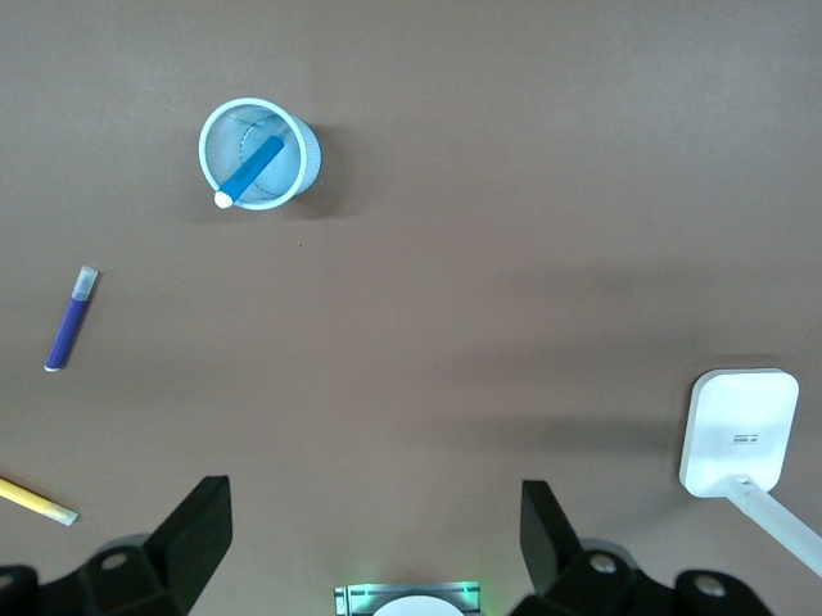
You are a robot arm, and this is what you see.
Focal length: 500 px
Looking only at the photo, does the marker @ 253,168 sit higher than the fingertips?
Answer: Yes.
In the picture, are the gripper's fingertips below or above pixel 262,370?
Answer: Below.
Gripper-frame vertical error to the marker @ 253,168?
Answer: Up by 15.1 centimeters.
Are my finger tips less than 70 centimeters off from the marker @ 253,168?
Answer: Yes.
